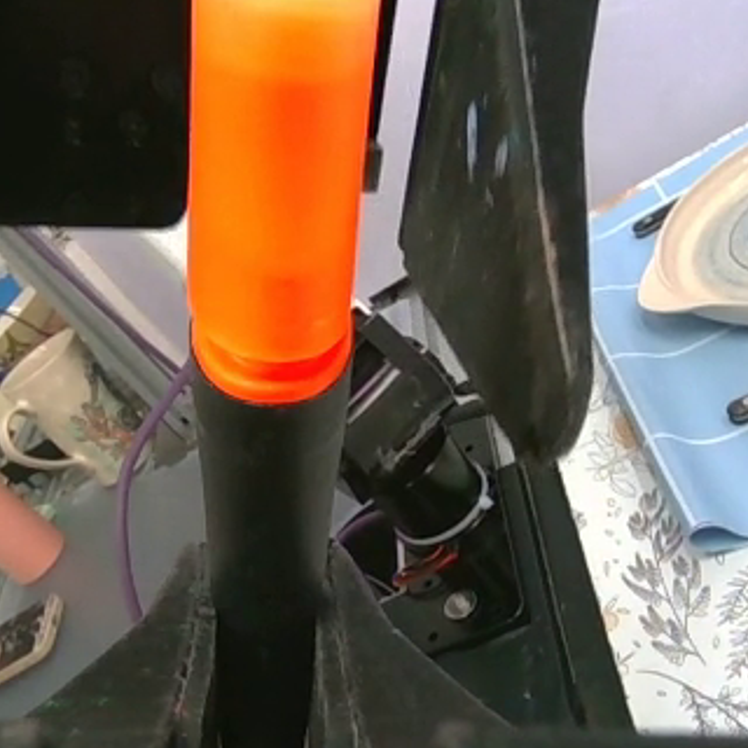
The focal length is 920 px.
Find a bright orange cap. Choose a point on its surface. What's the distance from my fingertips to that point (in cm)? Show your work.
Where the fingertips would meet: pixel (272, 565), depth: about 14.9 cm
Bright orange cap: pixel (284, 10), depth: about 6.6 cm
Forward = object depth - fingertip depth = 6.6 - 14.9 = -8.3 cm
Right of the fingertips: about 0.2 cm
Down from the fingertips: about -5.1 cm
Straight-line distance = sqrt(forward^2 + right^2 + down^2) = sqrt((-8.3)^2 + 0.2^2 + (-5.1)^2) = 9.7 cm
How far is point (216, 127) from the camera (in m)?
0.073
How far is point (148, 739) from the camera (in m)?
0.073
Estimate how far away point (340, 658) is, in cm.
9.7
